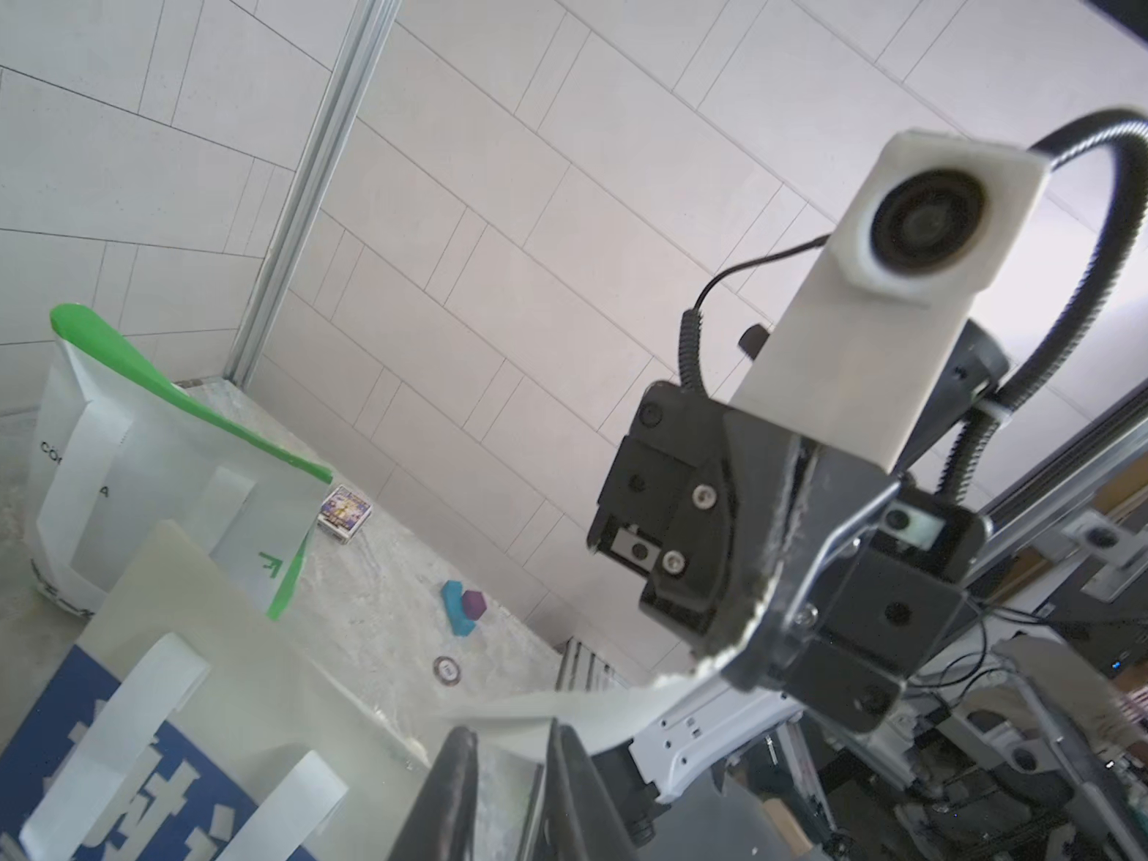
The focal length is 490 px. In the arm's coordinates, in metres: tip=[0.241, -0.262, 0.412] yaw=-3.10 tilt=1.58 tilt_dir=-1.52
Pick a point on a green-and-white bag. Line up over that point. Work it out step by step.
Green-and-white bag: at (140, 459)
Spot straight below the gripper: (501, 751)
Error right in the image ≈ -0.186 m
Error up in the image ≈ 0.241 m
Image right, in the arm's axes = (cos(yaw), sin(yaw)) = (cos(-3.10), sin(-3.10)) = (-0.999, -0.042)
Image up, in the arm's axes = (-sin(yaw), cos(yaw)) = (0.042, -0.999)
Move = error right × image right + error up × image up = -0.186 × (-0.999, -0.042) + 0.241 × (0.042, -0.999) = (0.196, -0.233) m
Target = tip + move = (0.241, -0.262) + (0.196, -0.233) = (0.437, -0.495) m
Length of the move = √(0.196² + (-0.233)²) = 0.304 m
Lined up already (within 0.02 m)? 0.304 ≥ 0.02, so no
